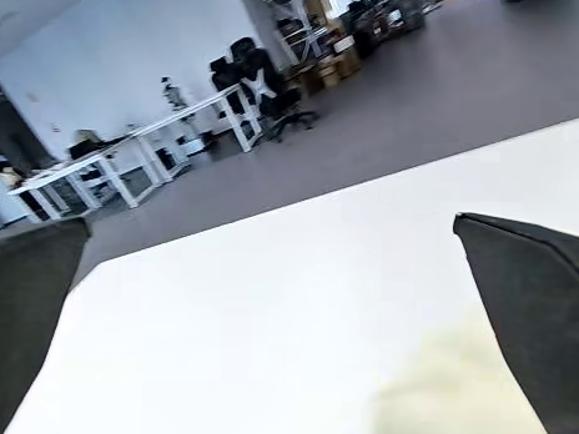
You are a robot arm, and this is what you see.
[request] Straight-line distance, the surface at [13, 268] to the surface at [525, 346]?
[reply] 9.8 cm
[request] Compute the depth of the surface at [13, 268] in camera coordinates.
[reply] 7.1 cm
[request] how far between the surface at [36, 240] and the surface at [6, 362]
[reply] 2.4 cm
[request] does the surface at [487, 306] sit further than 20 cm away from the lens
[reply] no
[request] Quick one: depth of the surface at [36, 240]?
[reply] 7.9 cm
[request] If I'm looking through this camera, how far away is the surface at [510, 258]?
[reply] 7.4 cm
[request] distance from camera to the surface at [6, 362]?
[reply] 6.8 cm
